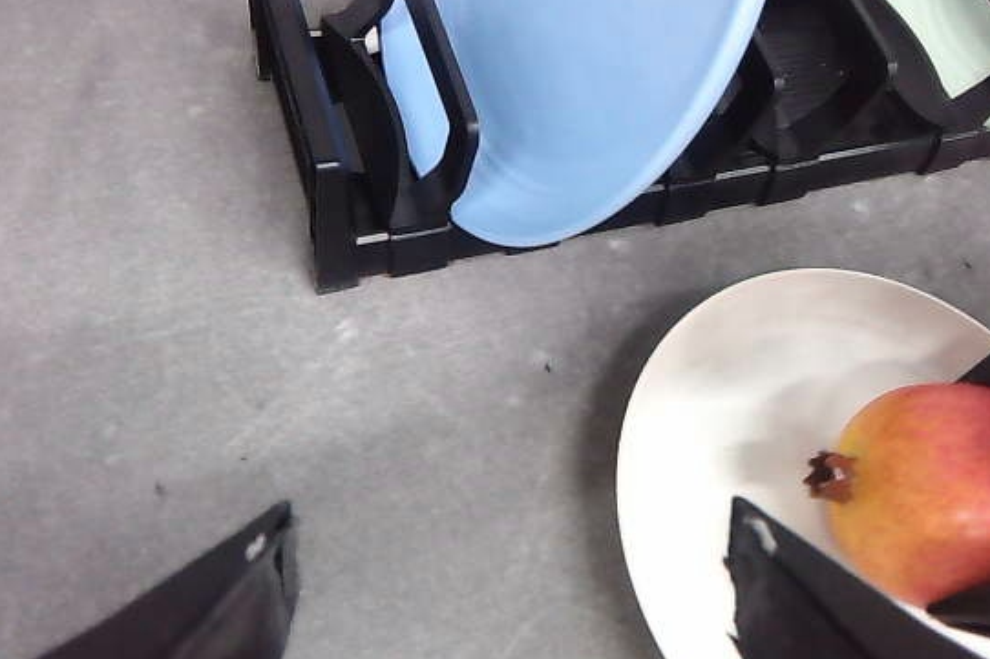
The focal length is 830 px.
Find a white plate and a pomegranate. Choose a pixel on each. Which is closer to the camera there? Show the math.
White plate: at (746, 384), depth: about 33.7 cm
Pomegranate: at (954, 484), depth: about 24.3 cm
Comparison: 24.3 < 33.7
Closer to the camera: pomegranate
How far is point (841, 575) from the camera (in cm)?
10.3
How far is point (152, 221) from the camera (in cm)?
32.6
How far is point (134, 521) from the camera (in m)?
0.28
